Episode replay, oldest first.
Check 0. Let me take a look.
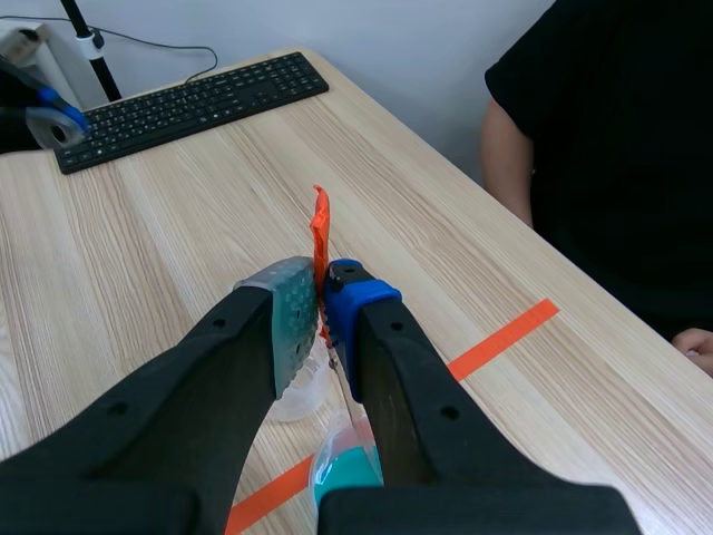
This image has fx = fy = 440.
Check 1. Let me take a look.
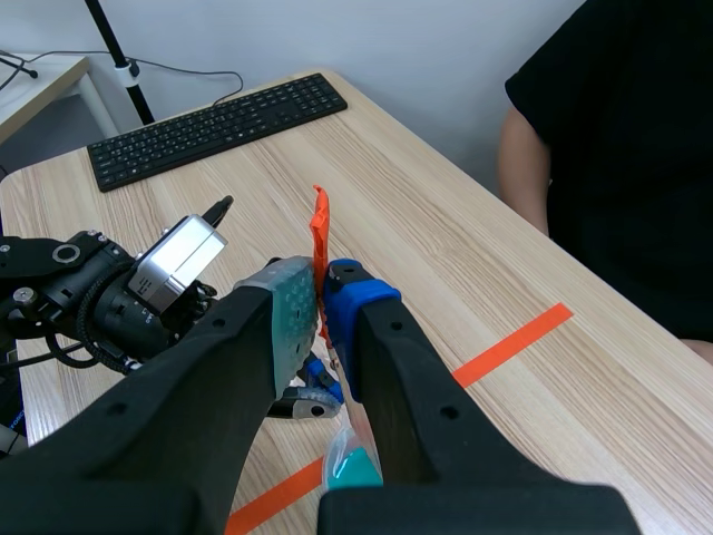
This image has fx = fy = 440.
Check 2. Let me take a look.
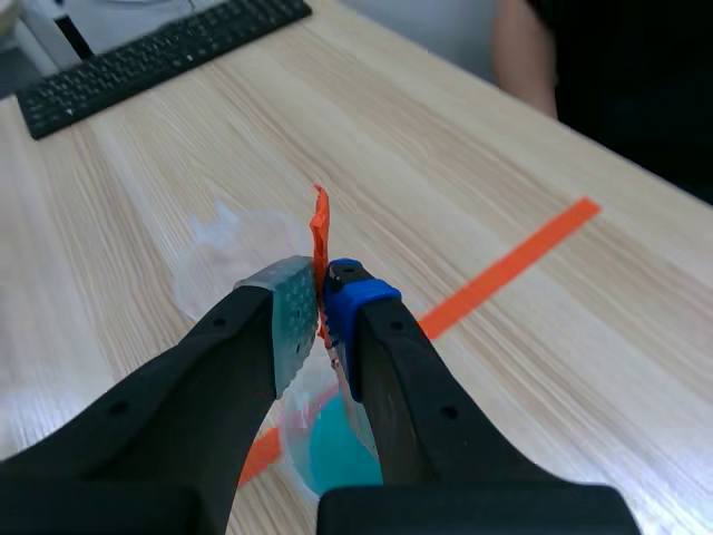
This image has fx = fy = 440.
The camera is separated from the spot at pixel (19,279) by 42.7cm.
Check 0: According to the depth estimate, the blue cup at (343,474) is 34.3cm from the camera.
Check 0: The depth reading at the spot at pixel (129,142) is 62.4cm.
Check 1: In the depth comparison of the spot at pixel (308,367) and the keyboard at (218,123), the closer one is the spot at pixel (308,367).
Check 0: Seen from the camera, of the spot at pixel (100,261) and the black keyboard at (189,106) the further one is the black keyboard at (189,106).
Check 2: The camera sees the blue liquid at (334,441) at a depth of 27.4cm.
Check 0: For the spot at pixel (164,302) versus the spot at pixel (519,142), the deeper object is the spot at pixel (519,142).
